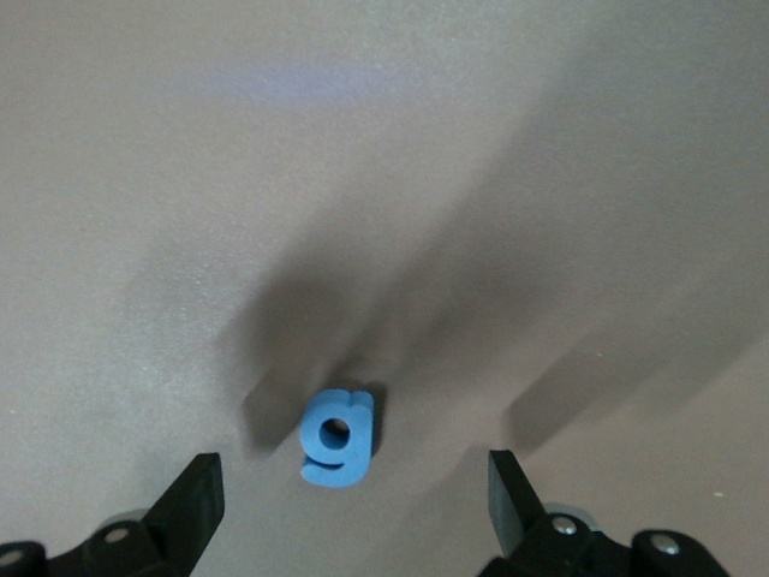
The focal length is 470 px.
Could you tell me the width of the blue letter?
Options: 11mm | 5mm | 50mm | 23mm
23mm
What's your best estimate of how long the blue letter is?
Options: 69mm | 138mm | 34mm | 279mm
34mm
